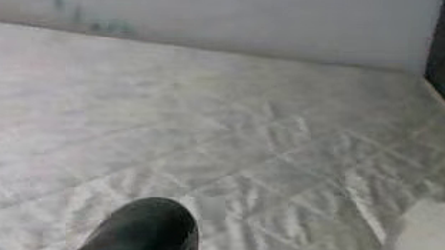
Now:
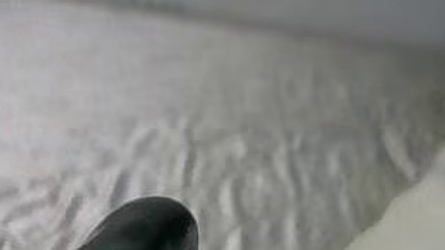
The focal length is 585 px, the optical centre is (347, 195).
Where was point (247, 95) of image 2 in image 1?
[200, 140]
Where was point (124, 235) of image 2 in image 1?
on the gripper
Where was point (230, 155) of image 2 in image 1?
hidden
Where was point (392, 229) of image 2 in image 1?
out of view
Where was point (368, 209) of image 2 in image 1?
out of view
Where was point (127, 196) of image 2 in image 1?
out of view
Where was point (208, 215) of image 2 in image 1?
out of view
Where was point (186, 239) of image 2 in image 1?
on the gripper
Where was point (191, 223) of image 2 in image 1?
on the gripper
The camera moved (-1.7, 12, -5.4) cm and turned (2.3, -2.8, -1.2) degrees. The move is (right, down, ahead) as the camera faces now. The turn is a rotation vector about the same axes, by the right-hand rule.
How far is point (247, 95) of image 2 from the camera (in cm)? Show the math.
Same point in image 1: (200, 140)
Lens distortion: small
With the camera's turn undone = (200, 140) rotated by (-2.3, 2.8, 1.2) degrees = (231, 161)
Parallax in y = 161 - 95 = 66 px
Pixels from centre = 161 - 195 = -34 px
Depth = (focal length * move down - pixels from centre * move ahead) / parallax = (585 * 12 - (-34) * (-5.4)) / 66 = (7020 - 183.6) / 66 = 6836.4 / 66 = 103.6 cm
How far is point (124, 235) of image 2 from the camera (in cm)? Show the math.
Same point in image 1: it moves with the camera, so can't triangulate
Depth by eye ~ 8.2 cm
